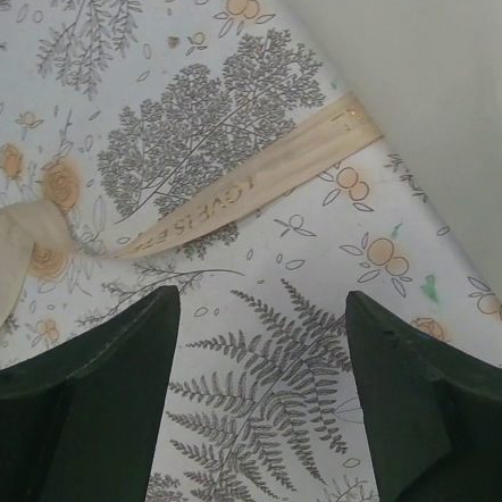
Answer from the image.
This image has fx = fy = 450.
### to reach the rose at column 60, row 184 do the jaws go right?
no

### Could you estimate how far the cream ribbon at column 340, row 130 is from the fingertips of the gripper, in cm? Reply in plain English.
Straight-line range from the fingertips to the cream ribbon at column 340, row 130: 9.2 cm.

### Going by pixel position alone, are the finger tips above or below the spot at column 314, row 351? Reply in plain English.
In the picture, the finger tips are above the spot at column 314, row 351.

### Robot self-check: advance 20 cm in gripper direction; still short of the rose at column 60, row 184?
no

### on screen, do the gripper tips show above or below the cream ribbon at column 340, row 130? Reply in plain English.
In the shot, the gripper tips are below the cream ribbon at column 340, row 130.

